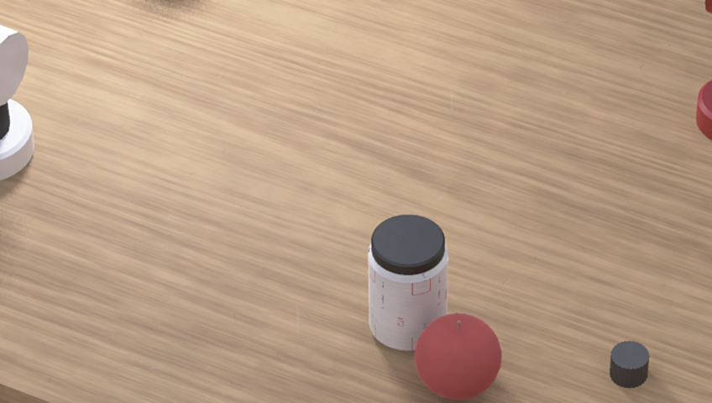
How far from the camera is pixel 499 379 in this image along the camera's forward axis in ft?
9.01

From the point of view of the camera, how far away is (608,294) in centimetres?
282.4

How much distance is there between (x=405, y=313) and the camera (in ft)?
8.96

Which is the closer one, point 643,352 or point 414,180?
point 643,352

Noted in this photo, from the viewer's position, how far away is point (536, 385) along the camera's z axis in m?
2.74

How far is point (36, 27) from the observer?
3111mm

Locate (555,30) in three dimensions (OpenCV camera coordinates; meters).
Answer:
(0.210, -0.180, 3.097)

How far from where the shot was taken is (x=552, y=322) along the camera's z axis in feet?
9.18

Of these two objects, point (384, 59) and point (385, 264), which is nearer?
point (385, 264)

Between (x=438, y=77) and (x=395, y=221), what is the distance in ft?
1.15

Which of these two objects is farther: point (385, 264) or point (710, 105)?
point (710, 105)

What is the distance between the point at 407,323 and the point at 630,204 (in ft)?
0.99

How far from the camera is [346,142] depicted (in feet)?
9.77

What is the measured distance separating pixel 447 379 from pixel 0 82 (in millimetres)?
544

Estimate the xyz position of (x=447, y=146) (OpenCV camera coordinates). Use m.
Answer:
(0.093, -0.056, 2.973)

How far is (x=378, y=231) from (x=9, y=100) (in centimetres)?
46.9

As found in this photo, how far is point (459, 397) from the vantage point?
2702 millimetres
